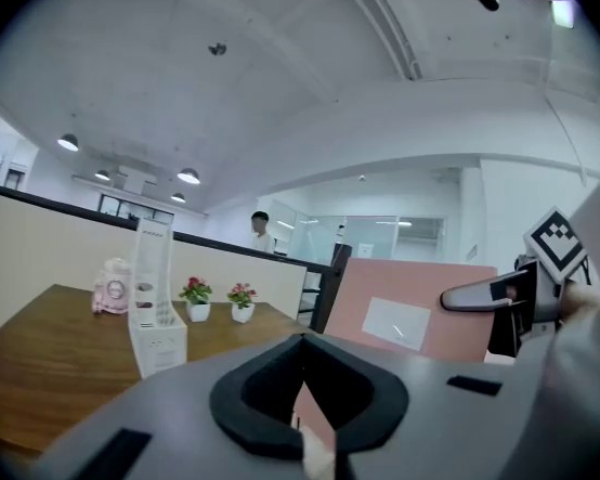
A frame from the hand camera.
I'd like the distance from the camera to the spot at pixel (174, 166). In feet, please. A rough figure will do. ~15 ft.
Is the spot at pixel (282, 208) at less than 7 ft from the camera? No.
what is distance of the spot at pixel (213, 126) to the camera
In feet, please. A rough figure will do. ~10 ft.
